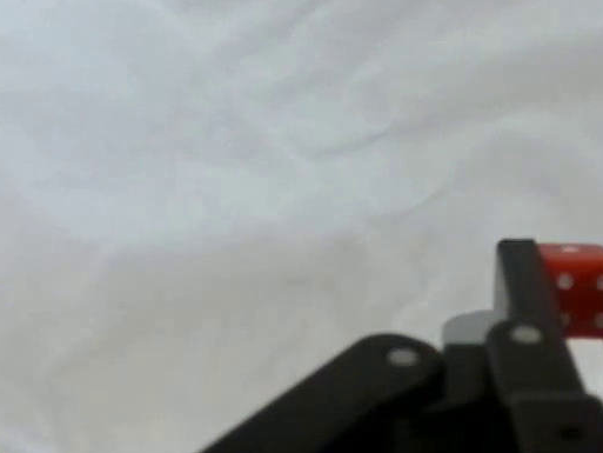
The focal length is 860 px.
* **camera proximity the red block at (589, 290) vs the white paper towel at (221, 88):** The red block
* **depth of the point at (81, 237):** 21 cm
* **the point at (189, 364) camera range:** 22 cm
* **depth reading for the point at (393, 201):** 20 cm
* **depth at the point at (464, 275):** 20 cm
* **camera depth of the point at (489, 150):** 20 cm
* **3D distance between the red block at (589, 290) and the white paper towel at (221, 88):** 10 cm
